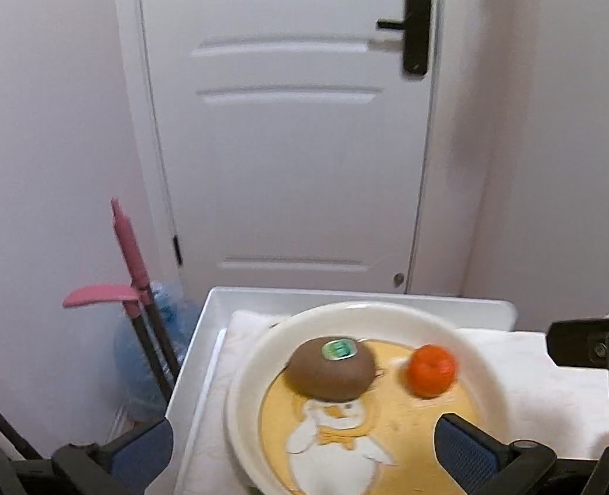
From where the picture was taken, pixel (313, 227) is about 1316 millimetres away.
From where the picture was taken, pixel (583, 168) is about 659 millimetres away.
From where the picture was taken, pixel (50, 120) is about 759 millimetres away.
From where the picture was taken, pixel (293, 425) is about 284 millimetres away.
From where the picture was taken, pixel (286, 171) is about 1220 millimetres away.
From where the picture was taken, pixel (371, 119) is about 1121 millimetres away.
